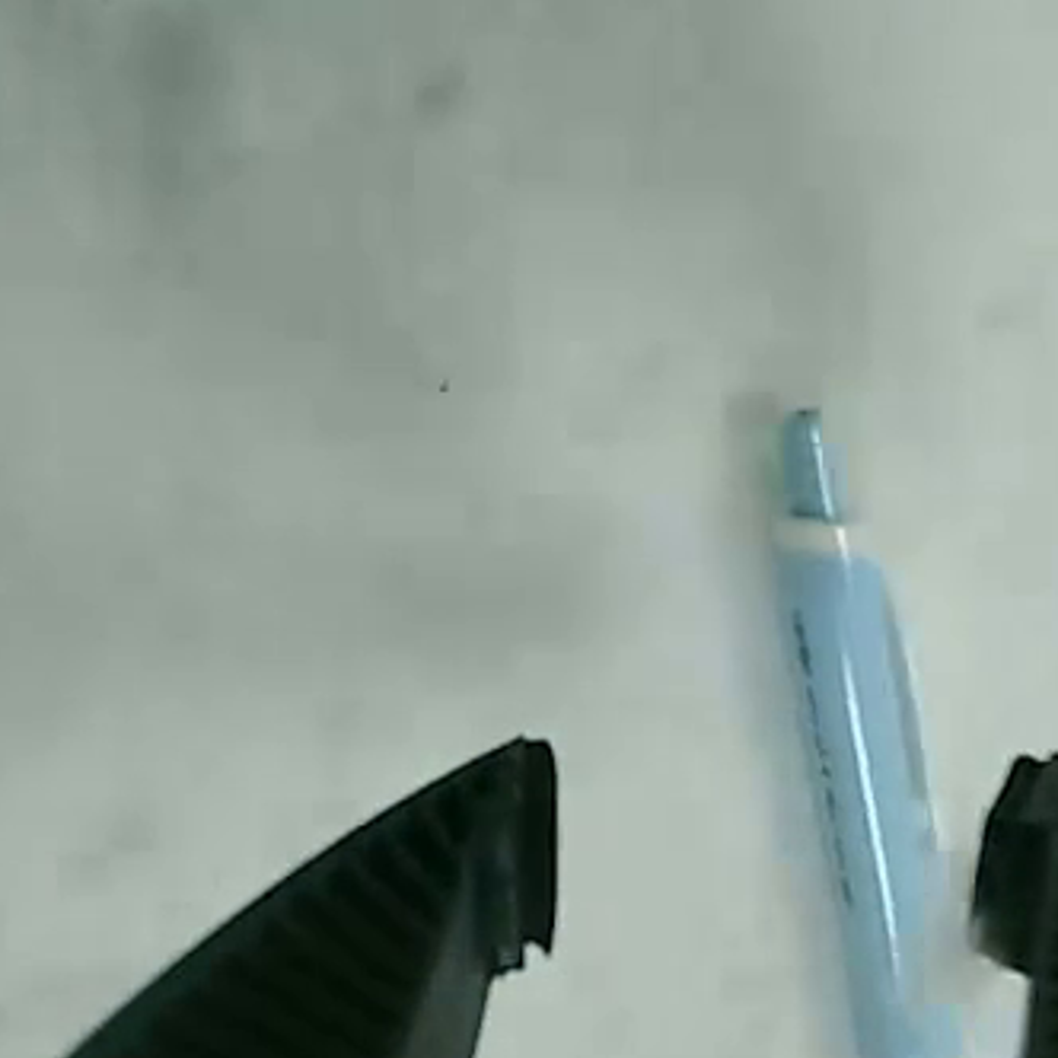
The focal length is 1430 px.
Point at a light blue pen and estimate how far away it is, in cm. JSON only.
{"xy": [868, 756], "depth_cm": 17.4}
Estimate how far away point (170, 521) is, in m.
0.149
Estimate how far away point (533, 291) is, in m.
0.150
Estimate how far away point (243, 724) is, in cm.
15.7
